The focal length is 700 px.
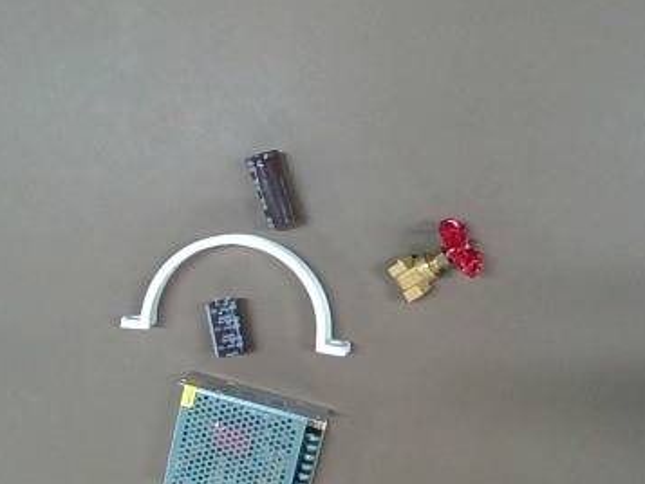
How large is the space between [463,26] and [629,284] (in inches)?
10.06

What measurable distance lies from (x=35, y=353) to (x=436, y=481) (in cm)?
38.4

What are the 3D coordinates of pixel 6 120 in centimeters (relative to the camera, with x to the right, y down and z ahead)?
(-27.6, -10.6, 62.9)

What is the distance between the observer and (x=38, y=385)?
647 millimetres

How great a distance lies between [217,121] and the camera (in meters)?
0.608

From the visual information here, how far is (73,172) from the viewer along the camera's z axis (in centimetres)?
62.6

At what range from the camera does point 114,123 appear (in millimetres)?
618

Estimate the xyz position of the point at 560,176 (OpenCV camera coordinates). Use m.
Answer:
(0.198, -0.054, 0.580)

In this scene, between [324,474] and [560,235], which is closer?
[560,235]

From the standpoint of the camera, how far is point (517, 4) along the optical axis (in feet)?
1.881

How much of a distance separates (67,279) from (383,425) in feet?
1.025

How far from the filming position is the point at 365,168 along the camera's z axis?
0.598 m

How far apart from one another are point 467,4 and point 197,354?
1.234 ft

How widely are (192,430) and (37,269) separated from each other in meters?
0.203

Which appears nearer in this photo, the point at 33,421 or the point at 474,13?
the point at 474,13

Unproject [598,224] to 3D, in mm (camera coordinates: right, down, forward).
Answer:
(231, -14, 580)

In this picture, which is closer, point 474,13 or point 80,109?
point 474,13

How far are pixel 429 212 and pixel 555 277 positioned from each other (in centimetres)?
12.1

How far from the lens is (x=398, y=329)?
606 millimetres

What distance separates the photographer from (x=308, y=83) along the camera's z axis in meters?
0.597

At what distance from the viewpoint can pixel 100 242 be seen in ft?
2.063
